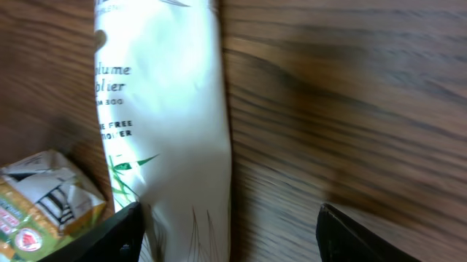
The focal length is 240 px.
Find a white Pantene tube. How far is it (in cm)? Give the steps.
Position in the image: (161, 99)
Edge pixels: (101, 136), (227, 124)
Size in pixels = sqrt((227 - 101)^2 + (136 - 124)^2) = 127 px
Actual size ≈ 5.3 cm
Depth = focal length * actual size / size in pixels = 240 * 5.3 / 127 = 10.0 cm
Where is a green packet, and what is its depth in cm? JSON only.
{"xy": [52, 203], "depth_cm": 13.0}
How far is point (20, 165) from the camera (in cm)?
13.6
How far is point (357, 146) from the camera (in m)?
0.099
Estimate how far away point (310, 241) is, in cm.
11.3
